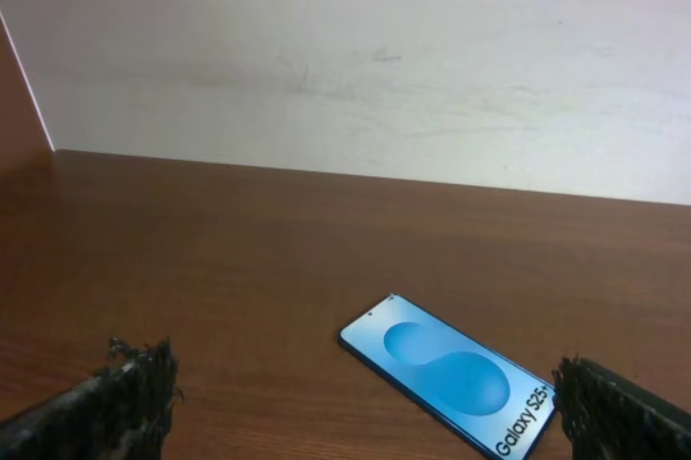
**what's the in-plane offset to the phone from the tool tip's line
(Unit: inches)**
2.7 inches right, 6.2 inches down

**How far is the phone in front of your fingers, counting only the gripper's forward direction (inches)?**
approx. 5.8 inches

